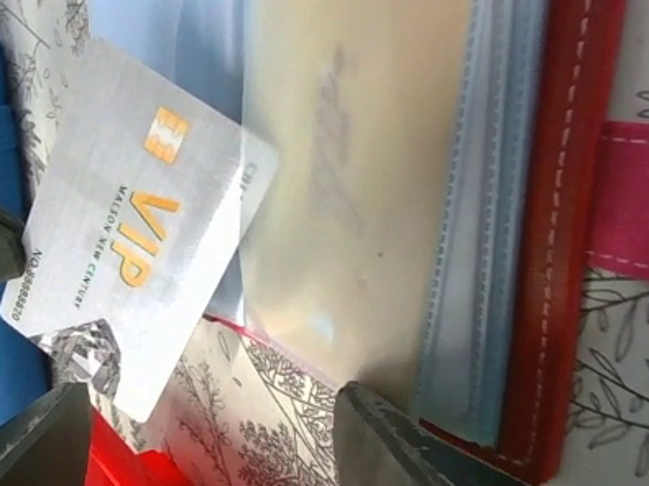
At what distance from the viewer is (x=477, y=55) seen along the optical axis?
0.371 feet

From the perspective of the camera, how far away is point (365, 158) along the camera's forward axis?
13.3 centimetres

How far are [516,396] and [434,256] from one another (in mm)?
27

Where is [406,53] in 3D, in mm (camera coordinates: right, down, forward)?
(13, -31, 122)

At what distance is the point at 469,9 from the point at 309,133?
0.135ft

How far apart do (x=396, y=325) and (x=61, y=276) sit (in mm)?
93

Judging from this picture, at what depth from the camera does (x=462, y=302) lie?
4.86 inches

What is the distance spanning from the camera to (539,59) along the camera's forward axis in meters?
0.109

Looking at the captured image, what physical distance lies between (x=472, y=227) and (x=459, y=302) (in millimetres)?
14

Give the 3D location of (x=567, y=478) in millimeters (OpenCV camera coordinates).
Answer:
(41, 40, 125)

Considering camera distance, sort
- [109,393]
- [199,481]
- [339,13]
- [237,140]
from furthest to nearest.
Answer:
[199,481], [109,393], [237,140], [339,13]

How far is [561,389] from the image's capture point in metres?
0.121

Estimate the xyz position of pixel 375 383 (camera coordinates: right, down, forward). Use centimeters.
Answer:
(1.0, 2.8, 14.3)

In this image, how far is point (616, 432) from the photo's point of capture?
0.117 meters

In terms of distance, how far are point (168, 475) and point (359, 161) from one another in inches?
6.20

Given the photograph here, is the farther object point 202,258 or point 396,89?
point 202,258

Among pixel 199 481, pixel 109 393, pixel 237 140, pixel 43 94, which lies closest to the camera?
pixel 237 140

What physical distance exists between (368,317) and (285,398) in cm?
5.6

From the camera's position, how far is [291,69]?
0.472ft

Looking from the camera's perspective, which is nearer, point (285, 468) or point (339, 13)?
point (339, 13)

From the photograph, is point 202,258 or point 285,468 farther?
point 285,468

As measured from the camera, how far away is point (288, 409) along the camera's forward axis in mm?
186

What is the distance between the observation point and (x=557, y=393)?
0.121 meters
